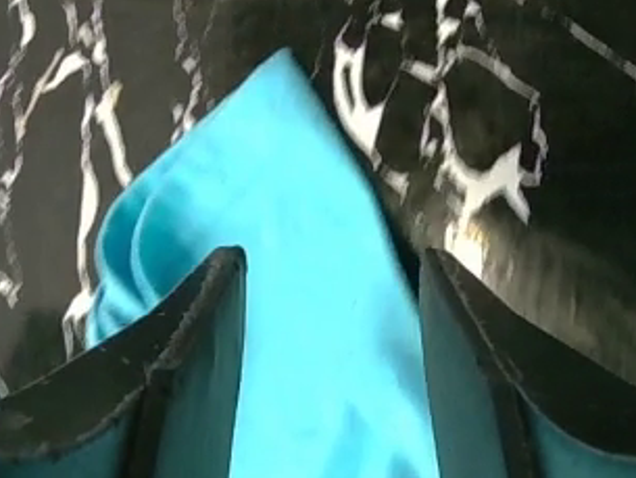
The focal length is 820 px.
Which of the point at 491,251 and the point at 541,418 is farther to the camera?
the point at 491,251

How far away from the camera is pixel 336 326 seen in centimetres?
20.3

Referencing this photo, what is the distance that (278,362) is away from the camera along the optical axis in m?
0.217

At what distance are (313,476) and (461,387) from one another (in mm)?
125

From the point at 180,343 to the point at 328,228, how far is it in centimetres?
10.4

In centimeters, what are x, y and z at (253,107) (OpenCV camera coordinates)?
(-1.6, -3.3, 20.5)

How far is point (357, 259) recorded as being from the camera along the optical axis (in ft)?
0.641

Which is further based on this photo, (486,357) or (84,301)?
(84,301)

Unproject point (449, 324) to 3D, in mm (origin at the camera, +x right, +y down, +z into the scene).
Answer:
(18, 11, 111)

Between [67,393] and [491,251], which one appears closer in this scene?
[67,393]

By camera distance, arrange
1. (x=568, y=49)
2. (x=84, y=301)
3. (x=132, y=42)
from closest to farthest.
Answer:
(x=568, y=49) → (x=132, y=42) → (x=84, y=301)

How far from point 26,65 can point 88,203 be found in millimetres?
51

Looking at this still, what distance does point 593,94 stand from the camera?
15.7 cm

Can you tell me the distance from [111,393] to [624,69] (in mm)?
116

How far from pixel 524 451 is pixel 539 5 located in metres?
0.115

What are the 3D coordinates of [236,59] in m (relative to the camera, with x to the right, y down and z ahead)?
(-0.021, -0.047, 0.209)

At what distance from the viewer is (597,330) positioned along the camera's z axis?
16.6 cm

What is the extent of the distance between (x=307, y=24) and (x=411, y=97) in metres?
0.034

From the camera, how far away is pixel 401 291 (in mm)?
189

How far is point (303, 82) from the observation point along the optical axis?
0.647 ft

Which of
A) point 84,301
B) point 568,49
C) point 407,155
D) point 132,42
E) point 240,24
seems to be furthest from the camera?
point 84,301

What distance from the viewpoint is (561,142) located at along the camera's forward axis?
0.534ft

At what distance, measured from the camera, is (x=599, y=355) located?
167 mm
